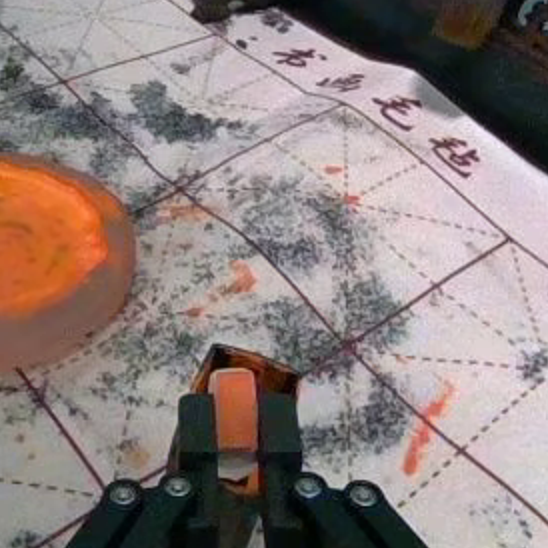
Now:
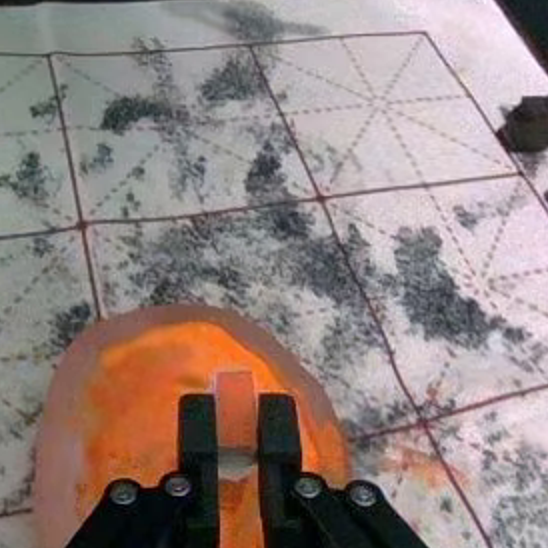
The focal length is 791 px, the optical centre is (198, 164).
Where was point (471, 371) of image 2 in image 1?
[207, 152]
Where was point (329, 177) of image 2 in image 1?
[66, 67]
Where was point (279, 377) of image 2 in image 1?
[56, 176]
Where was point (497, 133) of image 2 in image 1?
[190, 14]
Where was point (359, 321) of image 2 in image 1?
[114, 145]
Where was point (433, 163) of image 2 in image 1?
[146, 42]
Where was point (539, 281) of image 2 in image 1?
[244, 91]
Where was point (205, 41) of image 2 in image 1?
out of view
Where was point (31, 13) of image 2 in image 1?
out of view
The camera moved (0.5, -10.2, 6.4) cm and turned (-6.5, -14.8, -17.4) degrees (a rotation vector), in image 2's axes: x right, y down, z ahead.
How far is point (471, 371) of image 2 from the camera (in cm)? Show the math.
Same point in image 1: (207, 152)
Lens distortion: small
Without the rotation = (207, 152) rotated by (6.5, 14.8, 17.4) degrees = (432, 96)
Shift in y = 96 − 371 = -275 px
Pixels from centre = 96 − 164 = -68 px
Depth = (focal length × move down − pixels from centre × move ahead) ÷ shift = (791 × (-10.2) − (-68) × 6.4) ÷ (-275) = (-8068.2 − (-435.2)) ÷ (-275) = -7633 ÷ (-275) = 27.8 cm
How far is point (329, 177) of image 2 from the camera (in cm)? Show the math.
Same point in image 1: (66, 67)
Lens distortion: small
Without the rotation = (66, 67) rotated by (6.5, 14.8, 17.4) degrees = (318, -29)
Shift in y = -29 − 177 = -206 px
Pixels from centre = -29 − 164 = -193 px
Depth = (focal length × move down − pixels from centre × move ahead) ÷ shift = (791 × (-10.2) − (-193) × 6.4) ÷ (-206) = (-8068.2 − (-1235.2)) ÷ (-206) = -6833 ÷ (-206) = 33.2 cm
